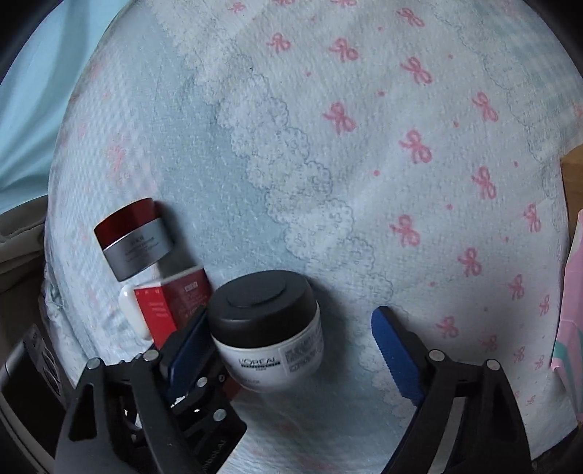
<question>Does pixel [272, 210] lie beyond 8 cm of the camera? Answer in JSON.</question>
<answer>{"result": true}</answer>
<question>What's the z-distance of pixel [112, 177] from the camera? Report lengths in centimetres. Round it. Answer in JSON.</question>
<answer>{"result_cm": 15}</answer>
<question>How far is pixel [471, 154] from me, looking through this camera? Report lengths in centimetres. Round it. Answer in JSON.</question>
<answer>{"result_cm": 7}</answer>
<question>How far away does pixel [227, 293] sit from the point where this was shot? Report lengths in centimetres. Round it. Answer in JSON.</question>
<answer>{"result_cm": 10}</answer>
<question>From where this photo was taken, how far away is pixel [476, 205]? Report lengths in centimetres. Round it. Answer in JSON.</question>
<answer>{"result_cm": 7}</answer>
<question>From the camera, how far is pixel [344, 262]? Report lengths in centimetres. Round it. Answer in JSON.</question>
<answer>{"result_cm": 10}</answer>
<question>Quick check: how far is pixel [272, 210] from pixel [344, 262]? Report lengths in centimetres. Round it. Answer in JSON.</question>
<answer>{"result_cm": 4}</answer>
